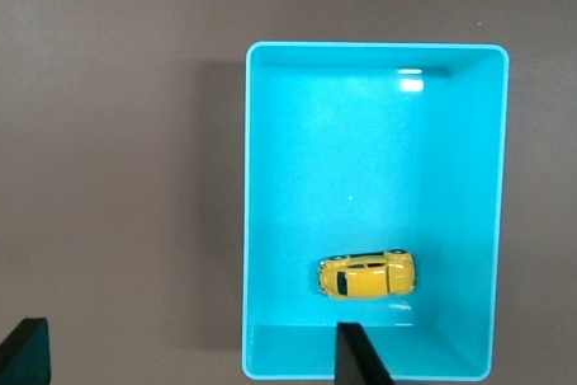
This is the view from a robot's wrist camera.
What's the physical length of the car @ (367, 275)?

My estimate is 10.5 centimetres.

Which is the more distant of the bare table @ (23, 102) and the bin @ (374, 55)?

The more distant is the bare table.

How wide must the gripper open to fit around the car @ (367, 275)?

I'd estimate 4.9 centimetres.

